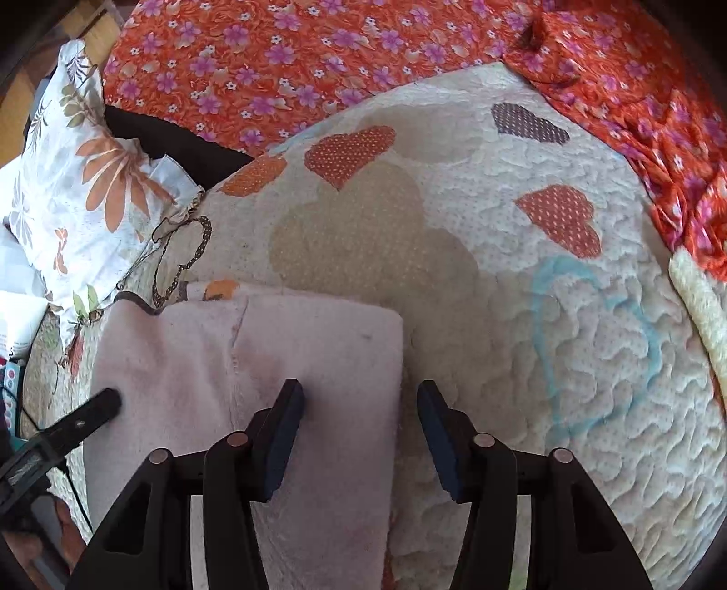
Looking through the camera, the surface at x=171, y=341 is about 16.6 cm away.
In the comparison between the surface at x=354, y=523 and the surface at x=319, y=366, the closer to the camera is the surface at x=354, y=523.
Looking at the surface at x=271, y=296 and the surface at x=409, y=354, the camera sits closer to the surface at x=409, y=354.
Of the surface at x=271, y=187 and the surface at x=304, y=433, the more remote from the camera is the surface at x=271, y=187.
Measured point to point, the surface at x=171, y=341 and the surface at x=271, y=187 are 16.1 cm apart.
